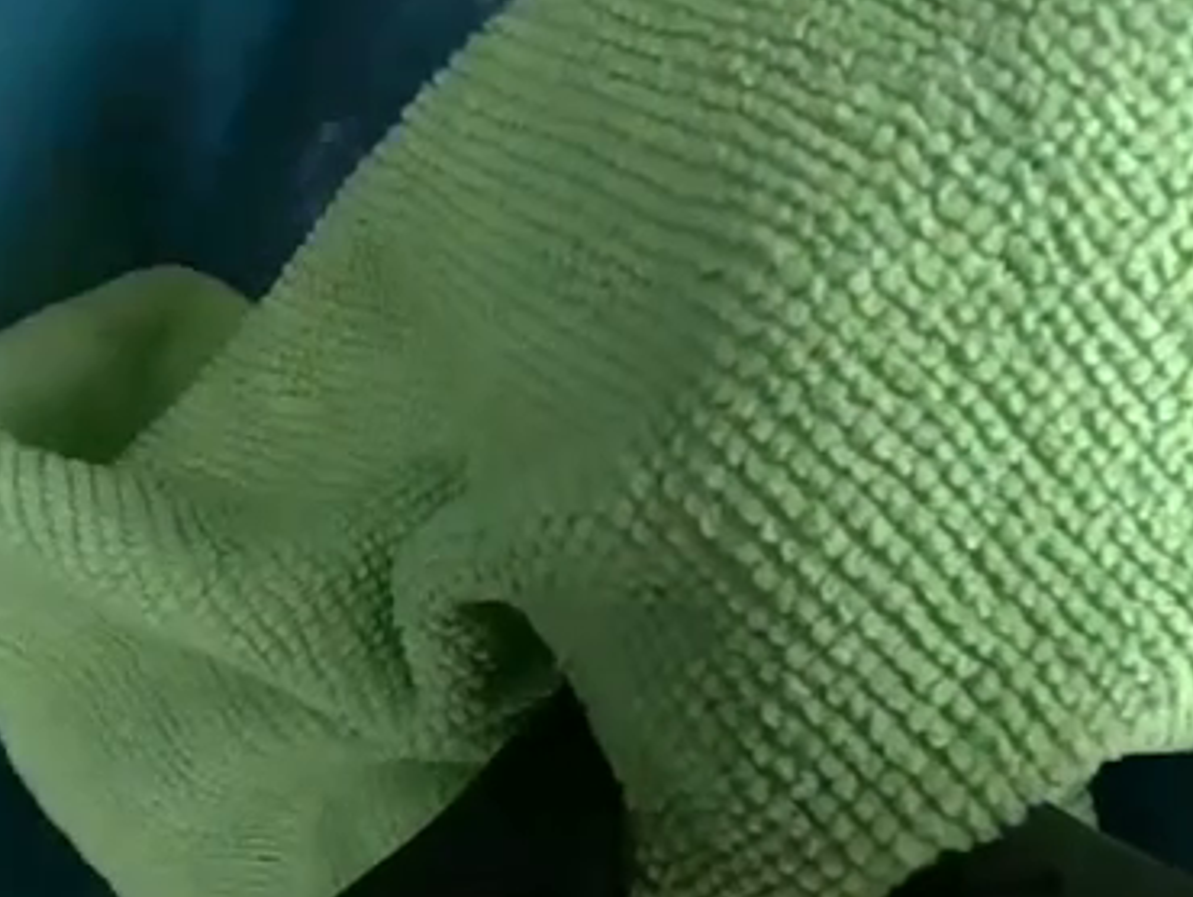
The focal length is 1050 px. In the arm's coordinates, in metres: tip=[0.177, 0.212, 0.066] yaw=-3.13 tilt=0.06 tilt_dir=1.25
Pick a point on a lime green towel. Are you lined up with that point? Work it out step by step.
Lime green towel: pixel (930, 356)
Going straight down, the gripper lands at: (727, 692)
Gap right in the image ≈ 0.010 m
Gap up in the image ≈ 0.042 m
Image right, in the arm's axes = (cos(yaw), sin(yaw)) = (cos(-3.13), sin(-3.13)) = (-1.000, -0.012)
Image up, in the arm's axes = (-sin(yaw), cos(yaw)) = (0.012, -1.000)
Move = gap right · image right + gap up · image up = 0.010 · (-1.000, -0.012) + 0.042 · (0.012, -1.000) = (-0.009, -0.042) m
New position = tip + move = (0.177, 0.212) + (-0.009, -0.042) = (0.168, 0.170) m
Distance to move = √((-0.009)² + (-0.042)²) = 0.043 m
Lined up (within 0.02 m)? 0.043 ≥ 0.02, so no
